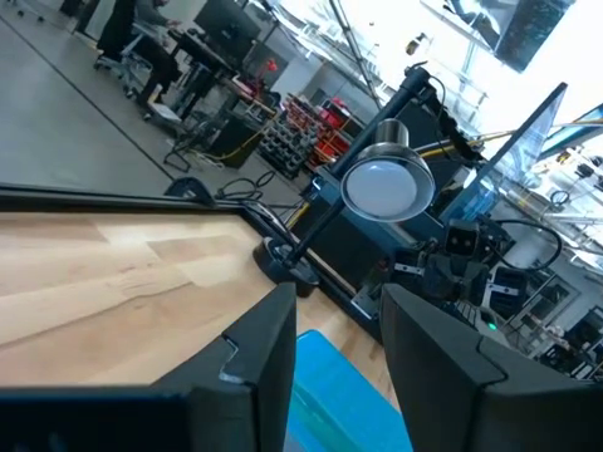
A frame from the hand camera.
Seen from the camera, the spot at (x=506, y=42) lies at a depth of three hundred two centimetres.
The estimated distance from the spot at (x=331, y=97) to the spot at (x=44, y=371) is three hundred fifty-eight centimetres.
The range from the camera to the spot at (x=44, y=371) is twenty-four centimetres.
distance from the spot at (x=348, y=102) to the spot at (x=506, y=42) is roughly one hundred twenty-eight centimetres
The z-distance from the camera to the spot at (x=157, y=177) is two hundred thirty-one centimetres.
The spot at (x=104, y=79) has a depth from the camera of three hundred nine centimetres.
